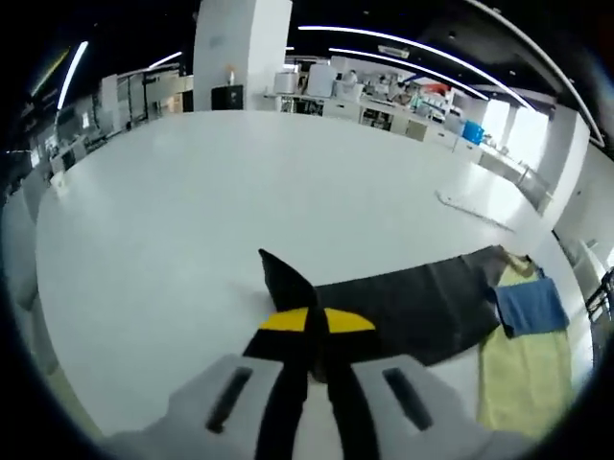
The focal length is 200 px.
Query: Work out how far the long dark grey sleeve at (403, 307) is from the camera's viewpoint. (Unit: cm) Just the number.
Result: 19.4
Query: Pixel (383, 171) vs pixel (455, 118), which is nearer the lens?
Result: pixel (383, 171)
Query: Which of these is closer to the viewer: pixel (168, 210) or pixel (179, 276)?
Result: pixel (179, 276)
